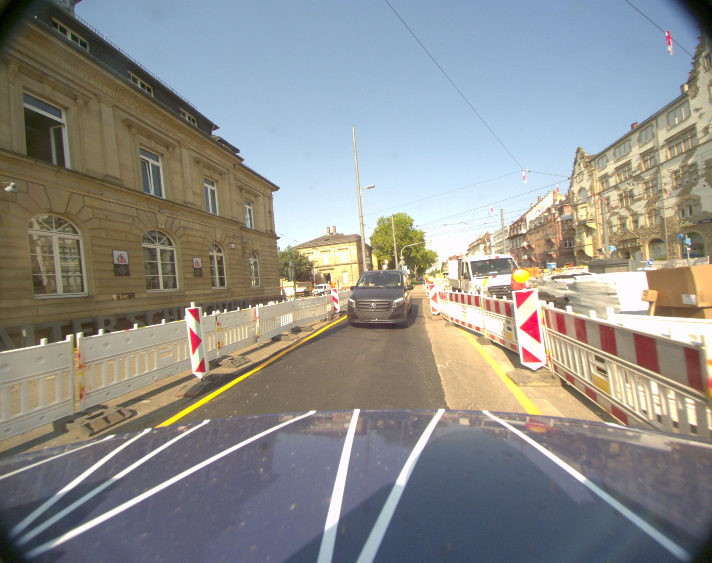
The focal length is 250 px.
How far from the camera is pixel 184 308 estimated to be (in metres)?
12.2

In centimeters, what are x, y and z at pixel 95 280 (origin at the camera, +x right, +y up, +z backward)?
(-936, 15, -893)

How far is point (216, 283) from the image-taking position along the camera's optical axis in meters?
14.5

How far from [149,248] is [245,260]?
651 cm

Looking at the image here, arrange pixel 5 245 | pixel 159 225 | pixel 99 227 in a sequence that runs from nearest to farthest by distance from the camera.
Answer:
1. pixel 5 245
2. pixel 99 227
3. pixel 159 225

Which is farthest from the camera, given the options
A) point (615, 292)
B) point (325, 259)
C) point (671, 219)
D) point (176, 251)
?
point (325, 259)

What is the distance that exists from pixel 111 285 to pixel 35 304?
6.54 feet

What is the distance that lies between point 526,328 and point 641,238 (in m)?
47.4

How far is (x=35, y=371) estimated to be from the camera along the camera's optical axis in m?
2.80

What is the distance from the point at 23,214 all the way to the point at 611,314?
1455cm

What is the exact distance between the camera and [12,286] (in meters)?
7.09

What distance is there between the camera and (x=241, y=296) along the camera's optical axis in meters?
16.0

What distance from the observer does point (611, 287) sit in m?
3.96

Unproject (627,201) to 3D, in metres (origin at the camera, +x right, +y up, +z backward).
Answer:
(38.52, 11.81, -35.67)

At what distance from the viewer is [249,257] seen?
58.3ft

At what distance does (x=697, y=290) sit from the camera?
2.55 metres

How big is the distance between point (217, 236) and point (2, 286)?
27.0 feet

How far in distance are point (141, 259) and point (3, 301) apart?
394cm

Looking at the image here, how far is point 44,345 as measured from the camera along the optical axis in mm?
7580

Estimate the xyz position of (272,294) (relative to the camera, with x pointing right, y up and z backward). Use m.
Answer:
(-6.88, -0.80, -20.28)

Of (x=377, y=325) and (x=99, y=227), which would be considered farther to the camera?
(x=99, y=227)

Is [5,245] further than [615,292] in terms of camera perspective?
Yes

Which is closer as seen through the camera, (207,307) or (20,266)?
(20,266)
